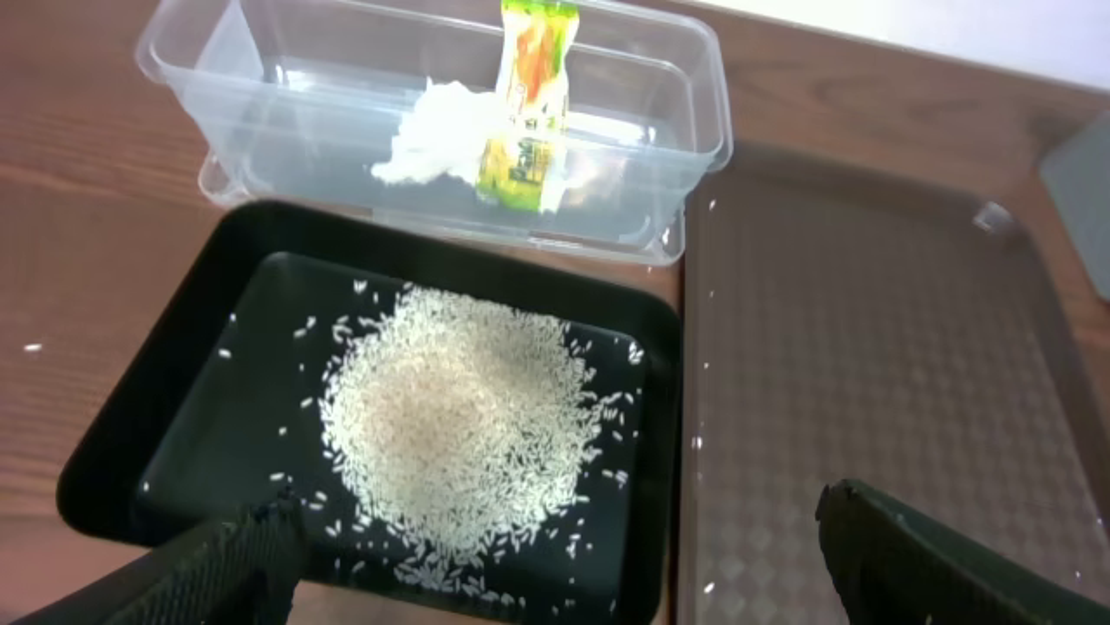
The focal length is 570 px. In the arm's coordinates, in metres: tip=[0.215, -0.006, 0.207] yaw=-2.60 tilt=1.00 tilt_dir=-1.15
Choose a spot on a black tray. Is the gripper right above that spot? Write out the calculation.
Black tray: pixel (179, 453)
Spot straight below the gripper: (475, 598)
Offset right in the picture ≈ -0.160 m
Offset up in the picture ≈ 0.064 m
Picture right, in the arm's axes = (cos(yaw), sin(yaw)) = (cos(-2.60), sin(-2.60)) = (-0.857, -0.516)
Picture up, in the arm's axes = (-sin(yaw), cos(yaw)) = (0.516, -0.857)
Move = offset right × picture right + offset up × picture up = -0.160 × (-0.857, -0.516) + 0.064 × (0.516, -0.857) = (0.170, 0.028) m
New position = tip + move = (0.215, -0.006) + (0.170, 0.028) = (0.385, 0.022) m
Length of the move = √(0.170² + 0.028²) = 0.172 m
Lined up (within 0.02 m)? 0.172 ≥ 0.02, so no
